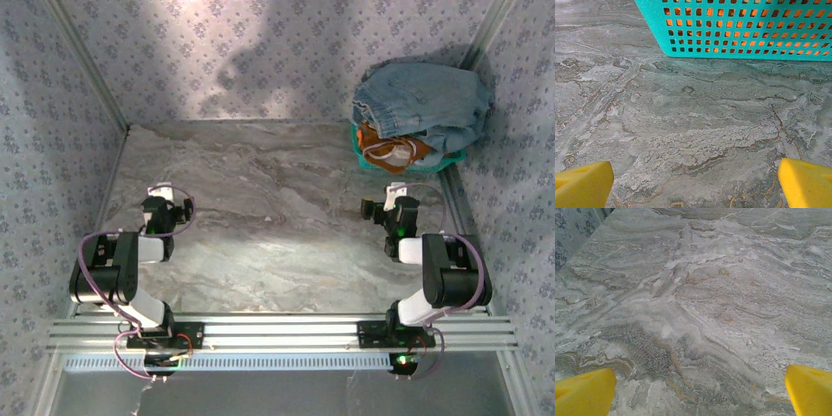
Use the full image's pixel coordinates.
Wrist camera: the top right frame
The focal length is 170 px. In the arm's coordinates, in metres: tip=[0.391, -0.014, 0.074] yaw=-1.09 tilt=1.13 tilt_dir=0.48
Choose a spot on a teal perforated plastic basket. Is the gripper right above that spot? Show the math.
Teal perforated plastic basket: at (653, 17)
Spot straight below the gripper: (696, 191)
Gap right in the image ~ -0.041 m
Gap up in the image ~ 0.149 m
Image right, in the arm's axes = (cos(yaw), sin(yaw)) = (cos(-1.09), sin(-1.09)) = (0.462, -0.887)
Image up, in the arm's axes = (-sin(yaw), cos(yaw)) = (0.887, 0.462)
Move = gap right * image right + gap up * image up = -0.041 * (0.462, -0.887) + 0.149 * (0.887, 0.462) = (0.113, 0.105) m
Goal = tip + move = (0.391, -0.014) + (0.113, 0.105) = (0.504, 0.091) m
Length of the move = sqrt(0.113**2 + 0.105**2) = 0.154 m
Lined up (within 0.02 m)? 0.154 >= 0.02, so no
